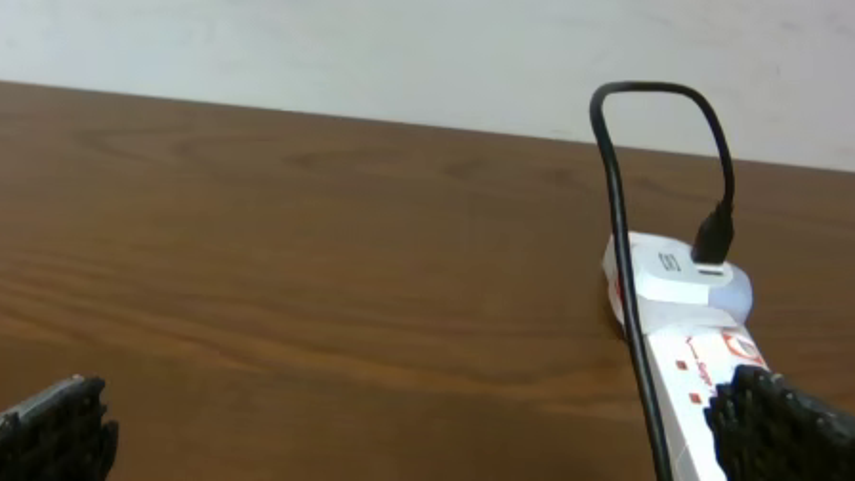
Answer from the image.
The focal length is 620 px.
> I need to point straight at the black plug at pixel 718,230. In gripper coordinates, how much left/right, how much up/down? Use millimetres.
Right by 171 millimetres, down by 77 millimetres.
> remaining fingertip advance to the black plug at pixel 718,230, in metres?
0.225 metres.
